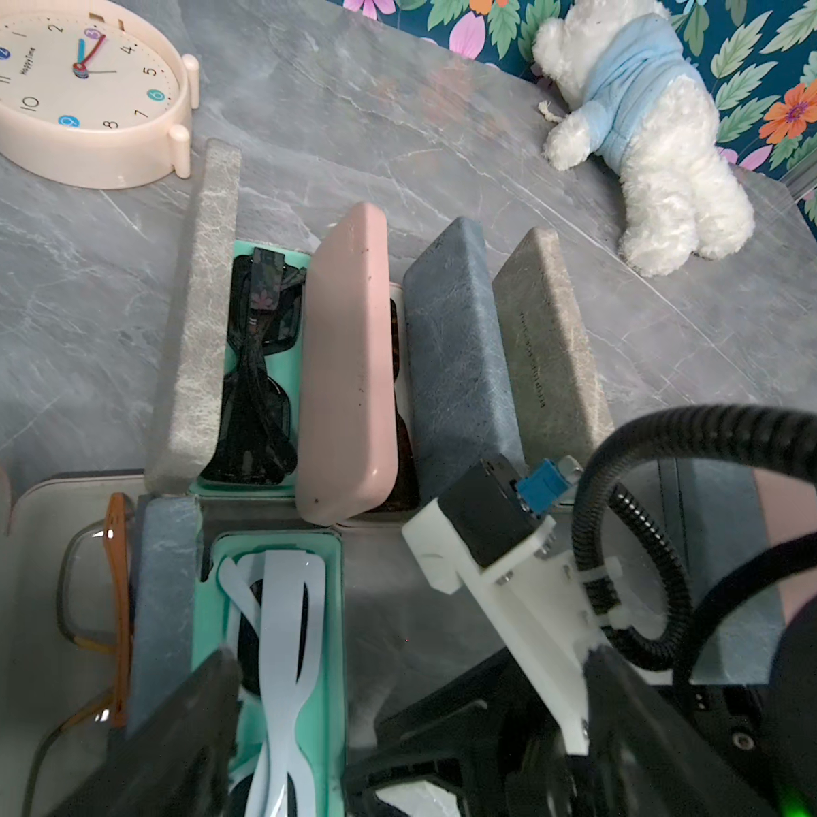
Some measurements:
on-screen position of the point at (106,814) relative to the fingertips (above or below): Below
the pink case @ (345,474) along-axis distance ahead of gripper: 10.8 cm
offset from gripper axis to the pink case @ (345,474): Left: 3.5 cm and down: 2.9 cm
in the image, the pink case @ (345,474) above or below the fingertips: Above
